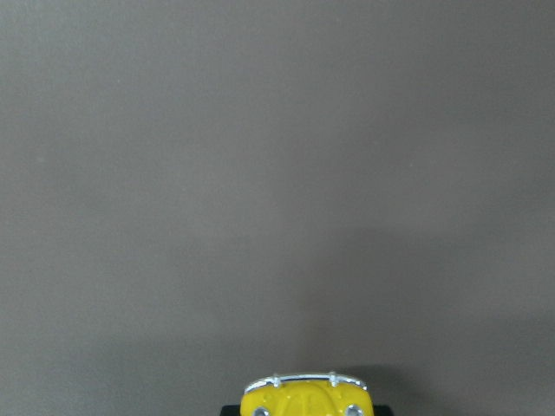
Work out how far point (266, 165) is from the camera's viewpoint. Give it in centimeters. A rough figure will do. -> Around 18 cm.
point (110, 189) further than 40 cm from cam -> no
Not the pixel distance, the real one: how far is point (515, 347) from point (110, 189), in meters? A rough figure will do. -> The distance is about 0.20 m.
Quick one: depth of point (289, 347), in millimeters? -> 194 mm or so.
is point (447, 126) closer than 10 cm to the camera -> no
